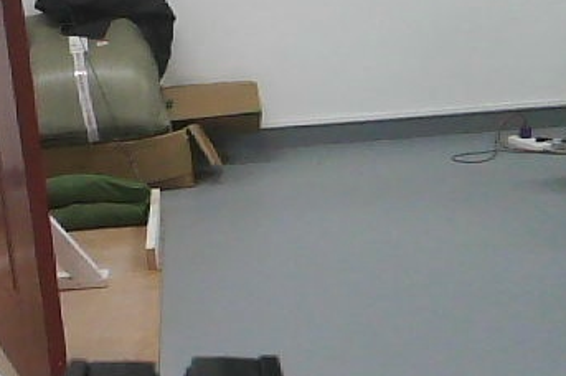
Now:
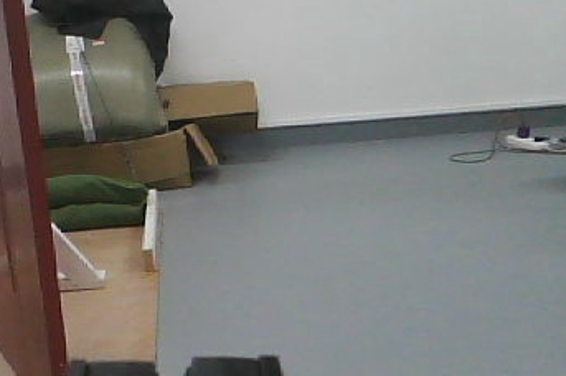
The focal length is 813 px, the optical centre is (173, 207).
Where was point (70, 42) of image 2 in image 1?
[73, 42]
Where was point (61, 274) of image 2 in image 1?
[64, 273]
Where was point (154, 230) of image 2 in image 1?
[157, 229]
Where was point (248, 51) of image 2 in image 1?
[250, 52]
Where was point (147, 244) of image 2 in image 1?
[150, 244]
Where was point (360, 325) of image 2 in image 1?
[361, 324]
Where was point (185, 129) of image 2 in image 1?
[188, 129]
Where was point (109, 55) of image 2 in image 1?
[112, 55]
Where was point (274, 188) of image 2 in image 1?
[276, 188]
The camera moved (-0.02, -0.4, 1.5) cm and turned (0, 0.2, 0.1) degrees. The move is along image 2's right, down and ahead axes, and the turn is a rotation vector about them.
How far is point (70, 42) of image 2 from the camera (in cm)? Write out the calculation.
Match in image 1: (73, 42)
Lens distortion: small
Corrected for the turn = (73, 42) rotated by (0, -0.2, -0.1) degrees = (70, 42)
Shift in x = 70 - 70 = 0 px, too small to triangulate
Depth ≈ 349.8 cm
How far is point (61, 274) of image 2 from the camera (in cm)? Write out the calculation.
Match in image 1: (64, 273)
Lens distortion: small
Corrected for the turn = (64, 273) rotated by (0, -0.2, -0.1) degrees = (61, 273)
Shift in y = 273 - 274 = -1 px, too small to triangulate
Depth ≈ 250.5 cm
